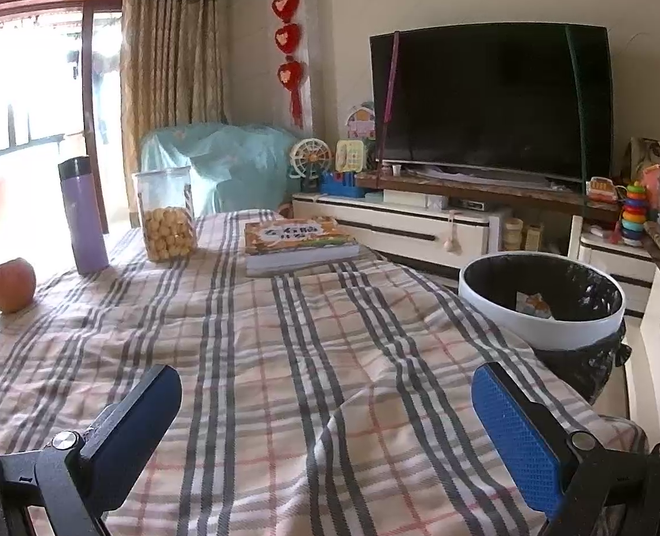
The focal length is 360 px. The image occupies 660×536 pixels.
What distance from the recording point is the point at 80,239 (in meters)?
0.49

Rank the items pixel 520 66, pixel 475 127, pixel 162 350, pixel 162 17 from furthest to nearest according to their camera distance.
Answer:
1. pixel 162 17
2. pixel 475 127
3. pixel 520 66
4. pixel 162 350

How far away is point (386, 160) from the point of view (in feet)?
5.95

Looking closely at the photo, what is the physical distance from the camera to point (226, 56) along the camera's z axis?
8.442ft

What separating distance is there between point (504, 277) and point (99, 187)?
8.800 ft

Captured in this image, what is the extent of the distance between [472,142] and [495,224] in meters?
0.41

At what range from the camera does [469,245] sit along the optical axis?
1465 millimetres

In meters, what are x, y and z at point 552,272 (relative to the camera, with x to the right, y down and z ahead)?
(0.298, 0.007, 0.412)

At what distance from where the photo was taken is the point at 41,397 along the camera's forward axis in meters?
0.22

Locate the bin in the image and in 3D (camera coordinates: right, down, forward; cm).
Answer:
[541, 302], at (28.1, 4.6, 41.4)

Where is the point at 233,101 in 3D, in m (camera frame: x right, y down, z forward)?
(-0.814, -1.411, 2.722)

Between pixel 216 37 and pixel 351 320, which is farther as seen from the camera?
pixel 216 37

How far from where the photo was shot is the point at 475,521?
14.3 centimetres

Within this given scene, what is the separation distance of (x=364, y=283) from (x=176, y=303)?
22.1cm

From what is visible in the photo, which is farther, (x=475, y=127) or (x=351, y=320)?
(x=475, y=127)

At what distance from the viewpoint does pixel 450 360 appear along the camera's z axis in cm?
27.5

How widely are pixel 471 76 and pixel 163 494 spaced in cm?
173.1

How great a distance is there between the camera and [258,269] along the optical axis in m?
0.47
